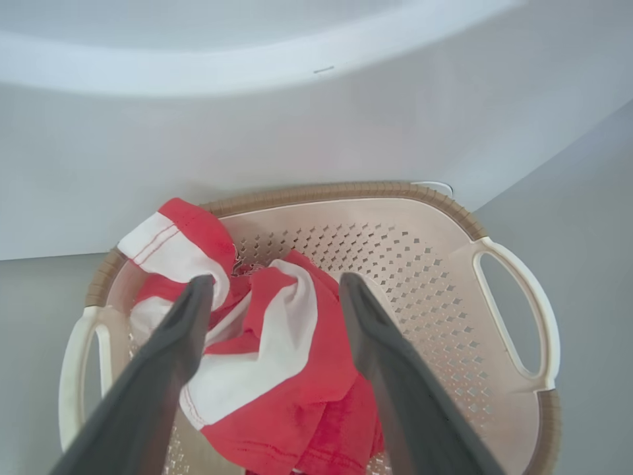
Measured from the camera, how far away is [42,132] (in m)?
0.155

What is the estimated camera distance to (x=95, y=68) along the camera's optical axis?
14.2 cm

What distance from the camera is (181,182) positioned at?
22.7cm

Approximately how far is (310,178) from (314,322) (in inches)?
4.68

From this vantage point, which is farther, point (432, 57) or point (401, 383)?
point (432, 57)

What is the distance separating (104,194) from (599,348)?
0.571 meters

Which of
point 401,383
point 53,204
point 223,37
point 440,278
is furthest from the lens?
point 440,278

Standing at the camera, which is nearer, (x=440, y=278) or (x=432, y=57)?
(x=432, y=57)

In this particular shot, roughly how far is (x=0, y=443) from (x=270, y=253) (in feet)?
1.020

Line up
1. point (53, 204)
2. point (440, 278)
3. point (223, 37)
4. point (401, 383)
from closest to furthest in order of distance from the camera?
point (401, 383) < point (223, 37) < point (53, 204) < point (440, 278)

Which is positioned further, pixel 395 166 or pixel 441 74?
pixel 395 166

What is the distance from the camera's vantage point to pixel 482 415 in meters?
0.263

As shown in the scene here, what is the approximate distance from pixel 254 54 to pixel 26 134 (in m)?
0.131

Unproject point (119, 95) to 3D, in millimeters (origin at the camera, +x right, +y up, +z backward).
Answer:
(-100, 72, -150)

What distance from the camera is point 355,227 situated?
1.035ft

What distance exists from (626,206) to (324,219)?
1.765 ft

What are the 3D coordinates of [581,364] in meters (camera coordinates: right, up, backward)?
(0.312, -0.150, -0.417)

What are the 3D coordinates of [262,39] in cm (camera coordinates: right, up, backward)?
(-2.6, 9.9, -15.6)

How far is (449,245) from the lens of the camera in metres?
0.289

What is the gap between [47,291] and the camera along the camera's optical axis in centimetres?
31.4

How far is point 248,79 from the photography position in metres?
0.168

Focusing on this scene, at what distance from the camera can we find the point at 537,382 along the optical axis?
23.6 centimetres

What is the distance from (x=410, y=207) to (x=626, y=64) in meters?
0.159
